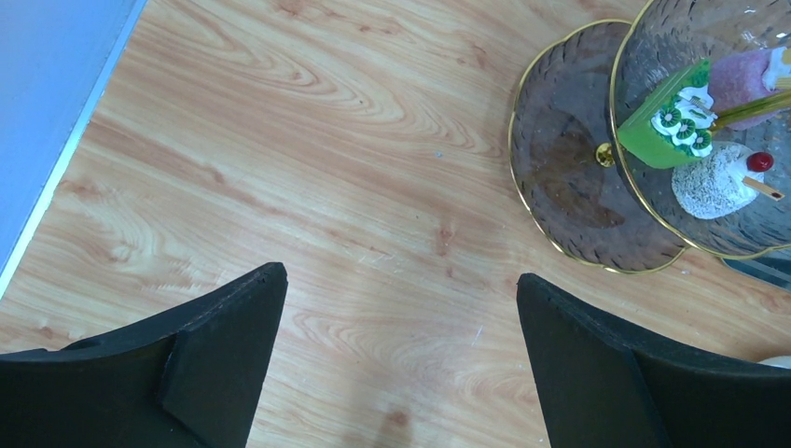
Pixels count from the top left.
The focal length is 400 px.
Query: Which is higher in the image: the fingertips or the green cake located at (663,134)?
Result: The green cake located at (663,134) is higher in the image.
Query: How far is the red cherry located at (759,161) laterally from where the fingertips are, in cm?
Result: The side-to-side move that centers the gripper on the red cherry located at (759,161) is 23.3 cm right.
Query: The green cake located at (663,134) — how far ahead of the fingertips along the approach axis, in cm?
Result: Ignoring sideways offset, the green cake located at (663,134) is ahead of the fingertips along the gripper's pointing direction by 13.1 cm.
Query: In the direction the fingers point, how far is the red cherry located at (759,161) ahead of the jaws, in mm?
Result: Along the tool axis, the red cherry located at (759,161) sits beyond the tool tip by 124 mm.
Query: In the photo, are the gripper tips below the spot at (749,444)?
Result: No.
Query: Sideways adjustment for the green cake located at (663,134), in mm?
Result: The left/right gap between the gripper fingers and the green cake located at (663,134) measures 165 mm right.
